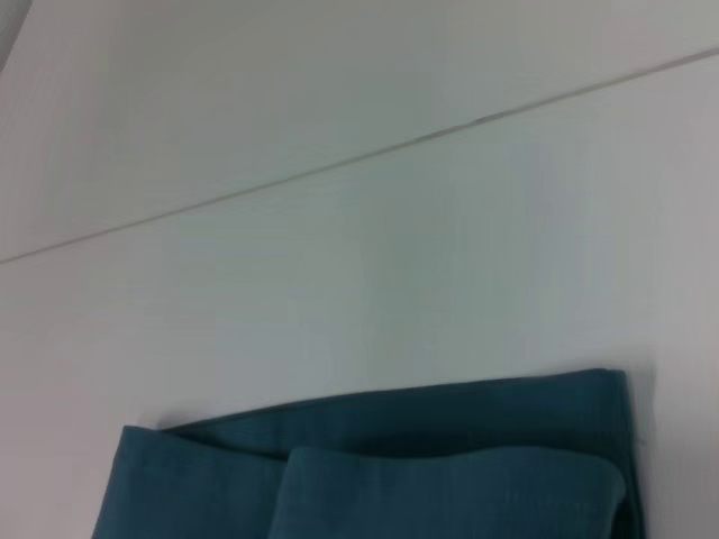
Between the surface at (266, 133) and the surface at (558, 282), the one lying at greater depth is the surface at (266, 133).
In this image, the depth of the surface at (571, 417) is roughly 23 cm.
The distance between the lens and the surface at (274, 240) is 37 cm.
